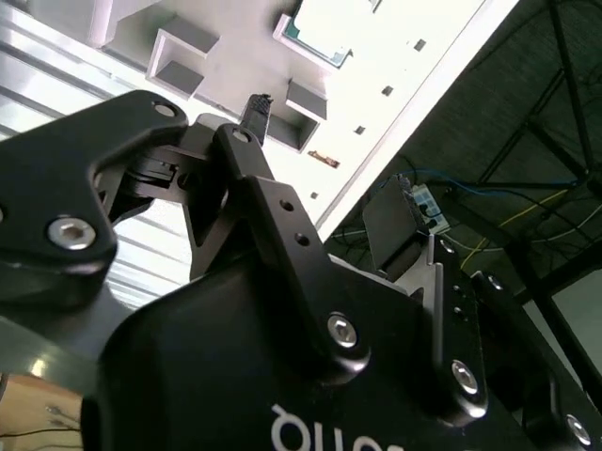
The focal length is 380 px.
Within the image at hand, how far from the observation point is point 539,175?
4.009ft

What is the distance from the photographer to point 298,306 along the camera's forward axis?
70mm

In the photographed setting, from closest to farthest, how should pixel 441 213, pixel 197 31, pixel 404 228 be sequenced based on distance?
pixel 404 228
pixel 197 31
pixel 441 213

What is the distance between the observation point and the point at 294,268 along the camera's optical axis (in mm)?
76

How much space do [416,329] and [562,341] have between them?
122.9cm

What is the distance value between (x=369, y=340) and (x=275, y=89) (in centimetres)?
26.2

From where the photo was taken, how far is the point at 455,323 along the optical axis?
0.09 metres

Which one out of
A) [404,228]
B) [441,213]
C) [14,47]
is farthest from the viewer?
[441,213]

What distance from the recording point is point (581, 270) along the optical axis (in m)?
1.07

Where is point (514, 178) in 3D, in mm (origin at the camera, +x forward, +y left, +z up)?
(1234, -717, 154)

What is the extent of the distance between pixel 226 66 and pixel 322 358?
0.27m

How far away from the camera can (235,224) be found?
0.314 ft

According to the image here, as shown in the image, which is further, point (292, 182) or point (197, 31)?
point (292, 182)

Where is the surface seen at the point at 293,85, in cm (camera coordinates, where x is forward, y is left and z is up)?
(28.6, 0.5, 10.7)

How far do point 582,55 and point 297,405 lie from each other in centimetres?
132.8

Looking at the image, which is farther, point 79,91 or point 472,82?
point 472,82

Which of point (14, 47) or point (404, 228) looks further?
point (14, 47)

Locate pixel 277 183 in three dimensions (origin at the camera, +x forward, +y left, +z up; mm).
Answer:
(98, 6, 11)

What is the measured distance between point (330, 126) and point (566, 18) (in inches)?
40.64

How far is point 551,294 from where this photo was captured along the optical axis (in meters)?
1.15

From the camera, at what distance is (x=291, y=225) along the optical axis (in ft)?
0.28

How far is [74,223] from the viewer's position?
63 mm

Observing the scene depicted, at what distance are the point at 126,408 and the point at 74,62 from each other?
0.33 m
